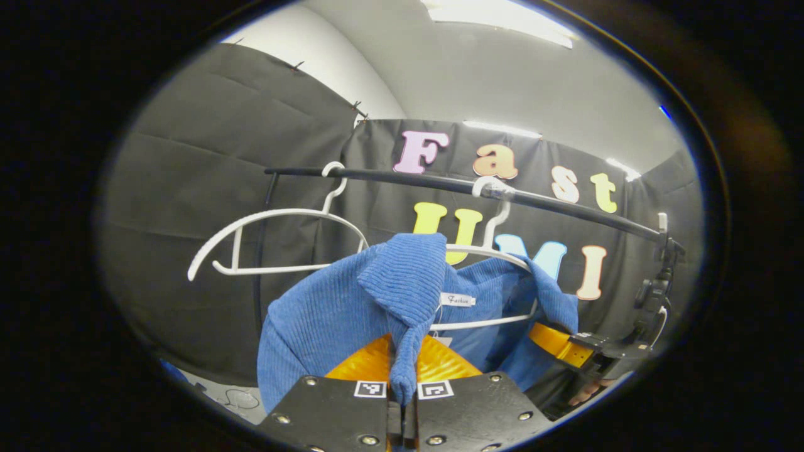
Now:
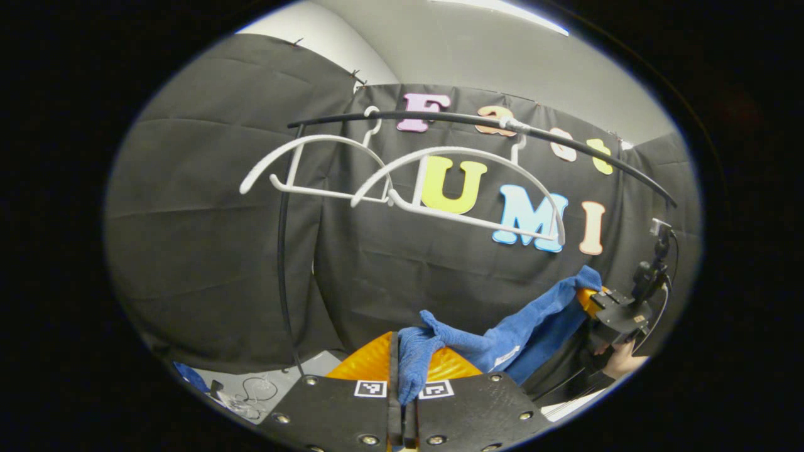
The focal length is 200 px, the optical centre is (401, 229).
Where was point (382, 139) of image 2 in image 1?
[376, 185]
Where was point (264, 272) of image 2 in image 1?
[250, 305]
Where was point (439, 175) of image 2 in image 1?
[432, 224]
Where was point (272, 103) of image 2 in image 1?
[268, 136]
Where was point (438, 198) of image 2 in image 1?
hidden
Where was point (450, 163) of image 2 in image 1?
[444, 211]
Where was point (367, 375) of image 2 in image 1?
on the gripper
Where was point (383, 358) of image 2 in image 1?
on the gripper
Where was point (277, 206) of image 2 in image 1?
[267, 243]
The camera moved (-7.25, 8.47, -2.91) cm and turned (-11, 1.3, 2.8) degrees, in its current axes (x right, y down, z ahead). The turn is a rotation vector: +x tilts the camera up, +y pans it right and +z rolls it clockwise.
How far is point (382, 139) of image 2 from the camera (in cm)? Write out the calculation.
Same point in image 1: (376, 185)
Lens distortion: too large to triangulate
Estimated depth ≈ 110.2 cm
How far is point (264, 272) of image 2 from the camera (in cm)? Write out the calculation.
Same point in image 1: (250, 305)
Lens distortion: too large to triangulate
Estimated depth ≈ 82.1 cm
